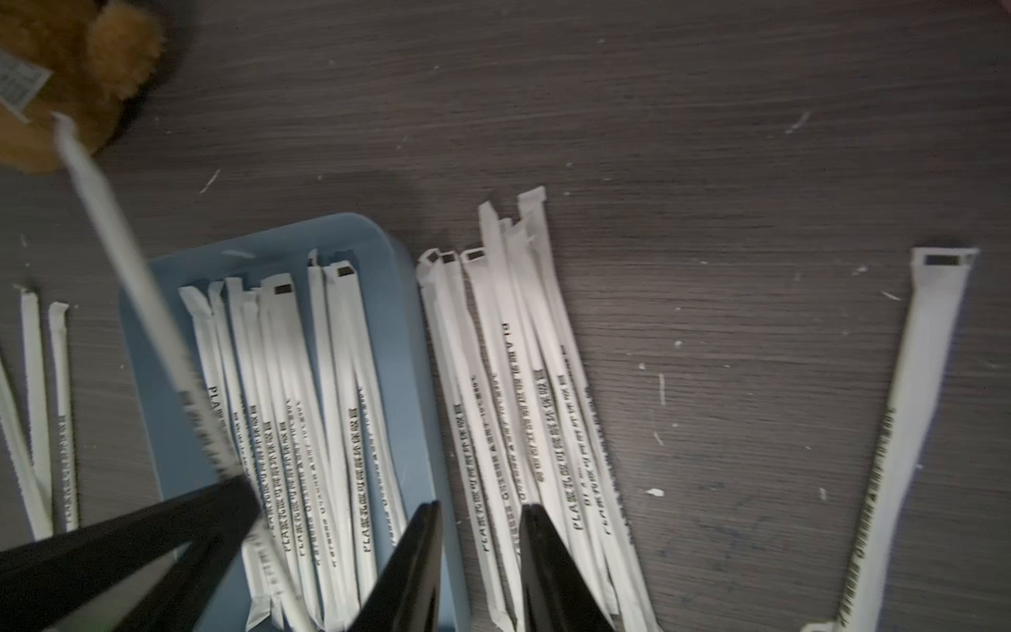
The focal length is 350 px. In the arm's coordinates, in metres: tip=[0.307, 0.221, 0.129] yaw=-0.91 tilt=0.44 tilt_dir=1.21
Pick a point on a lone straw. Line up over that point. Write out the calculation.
Lone straw: pixel (908, 411)
Going straight down, the gripper lands at: (539, 393)
Offset right in the image: about 0.173 m
Offset up in the image: about 0.005 m (as if seen from straight overhead; perspective puts the point's pixel below the landing spot)
Image right, in the arm's axes = (cos(yaw), sin(yaw)) = (cos(-0.91), sin(-0.91)) = (0.614, -0.790)
Image up, in the arm's axes = (-sin(yaw), cos(yaw)) = (0.790, 0.614)
Move = offset right * image right + offset up * image up = 0.173 * (0.614, -0.790) + 0.005 * (0.790, 0.614) = (0.110, -0.134) m
Goal = tip + move = (0.307, 0.221) + (0.110, -0.134) = (0.417, 0.087) m
Length of the move = sqrt(0.110^2 + (-0.134)^2) = 0.173 m
Lined up already (within 0.02 m)? 0.173 >= 0.02, so no
